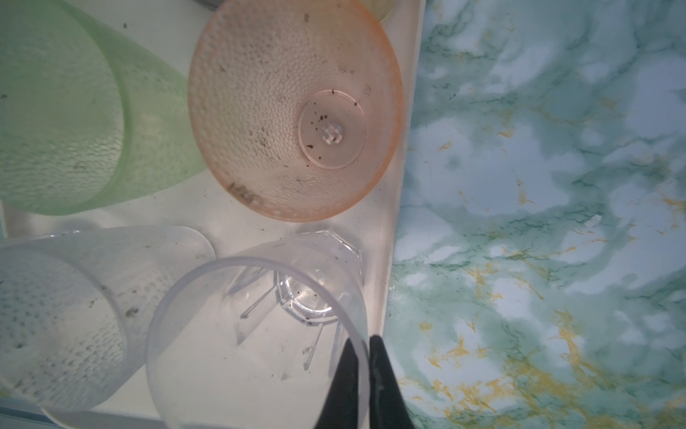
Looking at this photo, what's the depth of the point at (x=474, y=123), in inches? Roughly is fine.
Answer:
6 inches
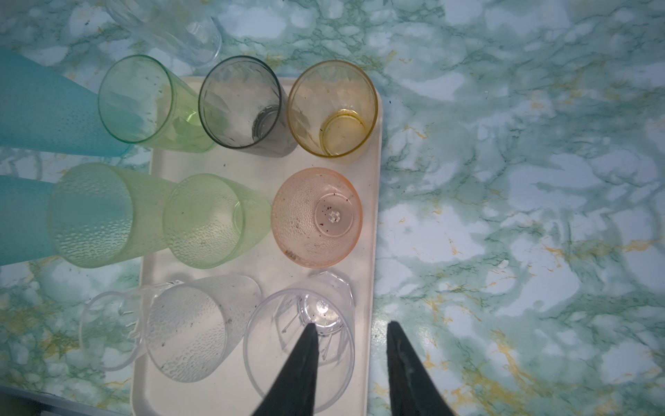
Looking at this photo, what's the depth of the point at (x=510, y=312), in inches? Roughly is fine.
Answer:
9 inches
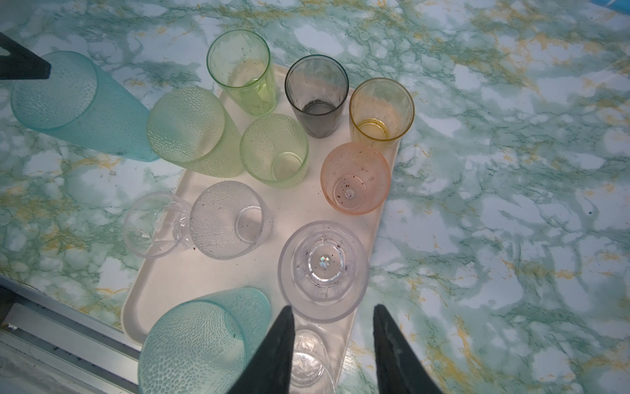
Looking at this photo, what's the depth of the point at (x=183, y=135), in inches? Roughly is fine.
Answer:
8 inches
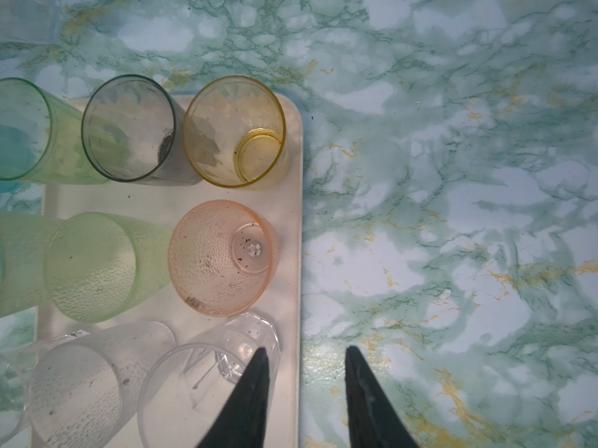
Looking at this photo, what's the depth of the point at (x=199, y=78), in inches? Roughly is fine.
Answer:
10 inches
